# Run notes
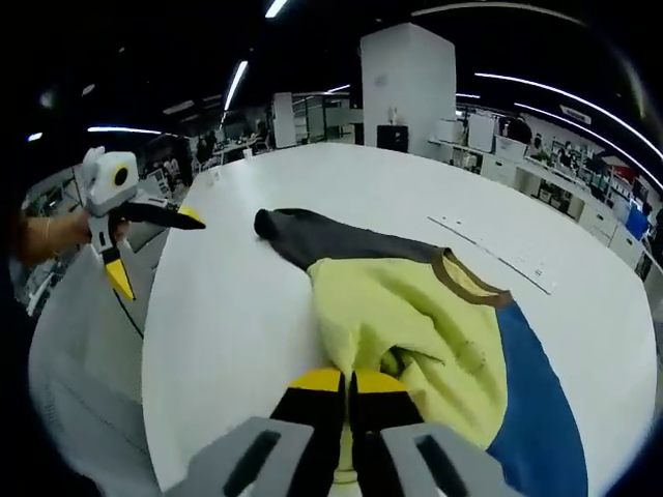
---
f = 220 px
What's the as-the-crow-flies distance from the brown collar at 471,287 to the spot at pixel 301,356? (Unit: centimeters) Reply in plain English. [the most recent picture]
Just about 23.4 centimeters.
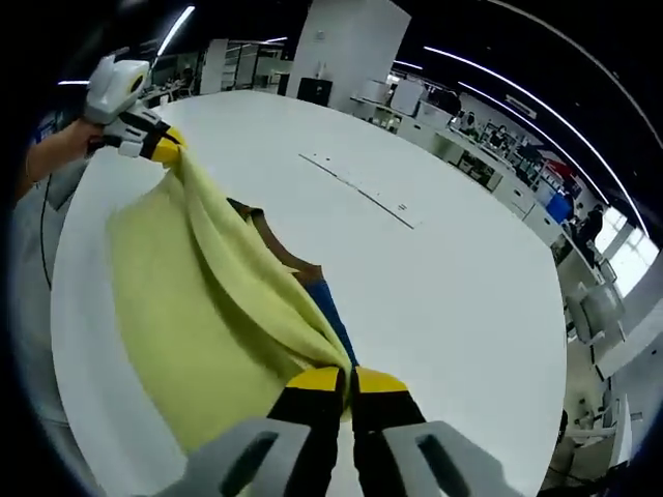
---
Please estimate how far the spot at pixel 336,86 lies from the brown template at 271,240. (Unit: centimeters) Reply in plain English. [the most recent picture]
About 273.9 centimeters, straight-line.
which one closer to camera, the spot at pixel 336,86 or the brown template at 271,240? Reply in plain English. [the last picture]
The brown template at 271,240 is the nearer one.
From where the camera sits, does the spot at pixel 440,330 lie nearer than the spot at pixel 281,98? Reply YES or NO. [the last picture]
YES
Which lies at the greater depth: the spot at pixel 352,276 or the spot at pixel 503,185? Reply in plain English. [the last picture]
It's the spot at pixel 503,185.
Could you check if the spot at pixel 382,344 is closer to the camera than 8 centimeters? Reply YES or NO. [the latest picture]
NO
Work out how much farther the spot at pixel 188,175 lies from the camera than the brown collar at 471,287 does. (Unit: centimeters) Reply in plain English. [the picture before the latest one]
It's 380.4 centimeters deeper.
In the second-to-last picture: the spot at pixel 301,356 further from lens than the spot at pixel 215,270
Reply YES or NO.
NO
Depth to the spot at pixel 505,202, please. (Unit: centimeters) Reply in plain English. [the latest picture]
It's 157.4 centimeters away.
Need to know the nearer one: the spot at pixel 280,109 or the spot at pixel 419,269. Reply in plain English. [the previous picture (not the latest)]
Closer: the spot at pixel 419,269
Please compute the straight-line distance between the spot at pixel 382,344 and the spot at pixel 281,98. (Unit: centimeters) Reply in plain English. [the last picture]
That's roughly 140.2 centimeters.
